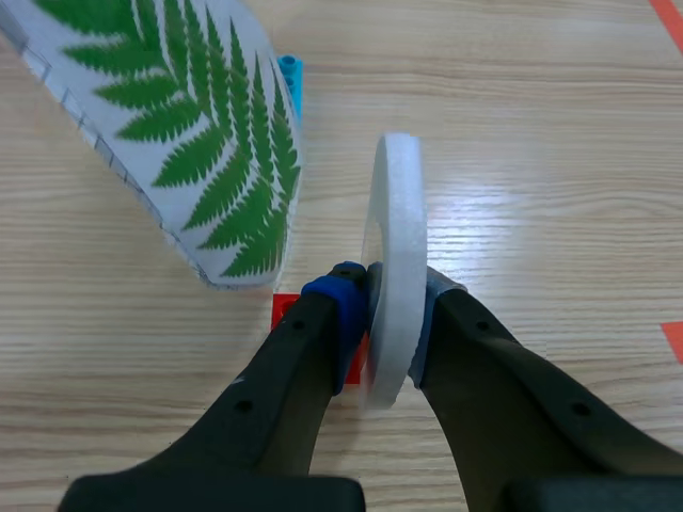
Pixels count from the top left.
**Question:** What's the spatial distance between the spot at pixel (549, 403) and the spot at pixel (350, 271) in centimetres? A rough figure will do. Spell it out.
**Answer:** Seven centimetres.

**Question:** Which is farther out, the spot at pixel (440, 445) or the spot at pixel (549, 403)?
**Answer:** The spot at pixel (440, 445).

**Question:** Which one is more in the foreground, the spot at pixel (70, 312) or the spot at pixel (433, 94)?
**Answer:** The spot at pixel (70, 312).

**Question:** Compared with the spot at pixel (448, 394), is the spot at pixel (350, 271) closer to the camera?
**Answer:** No.

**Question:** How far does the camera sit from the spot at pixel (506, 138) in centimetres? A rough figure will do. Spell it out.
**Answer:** Twenty-three centimetres.

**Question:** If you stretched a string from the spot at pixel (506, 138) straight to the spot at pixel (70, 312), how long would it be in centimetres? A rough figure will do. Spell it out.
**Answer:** Twenty-three centimetres.

